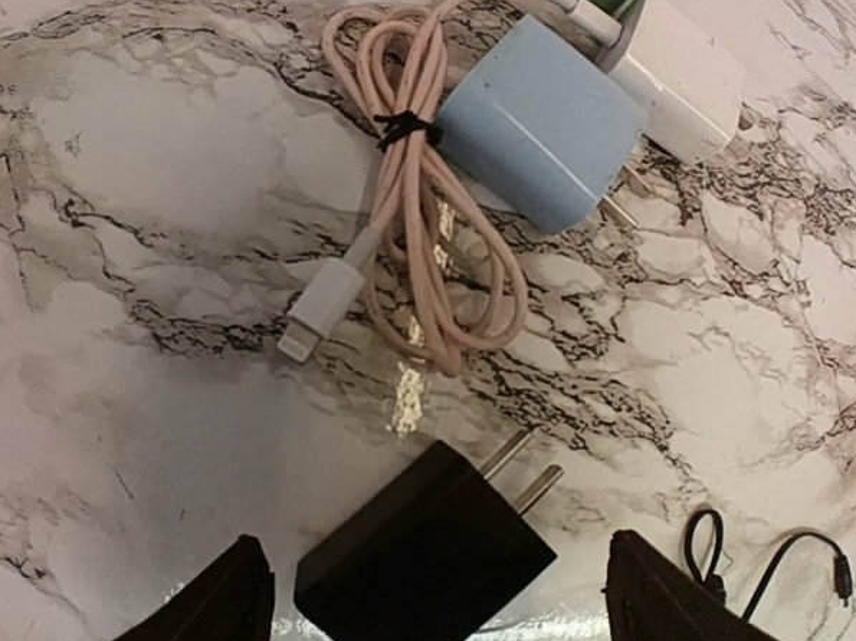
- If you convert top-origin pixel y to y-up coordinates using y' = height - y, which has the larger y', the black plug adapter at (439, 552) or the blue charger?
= the blue charger
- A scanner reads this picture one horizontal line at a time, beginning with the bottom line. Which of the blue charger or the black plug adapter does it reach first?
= the black plug adapter
